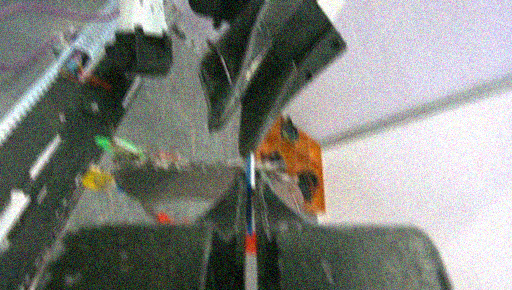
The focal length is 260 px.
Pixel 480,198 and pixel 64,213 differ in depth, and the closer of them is pixel 64,213.
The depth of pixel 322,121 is 97.4 cm.
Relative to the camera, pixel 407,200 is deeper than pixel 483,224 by 13.9 cm.
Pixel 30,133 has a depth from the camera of 37.7 cm.
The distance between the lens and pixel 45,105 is 40.2 cm.
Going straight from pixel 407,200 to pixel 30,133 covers 89.1 cm.
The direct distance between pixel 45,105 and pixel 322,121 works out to 81.3 cm.
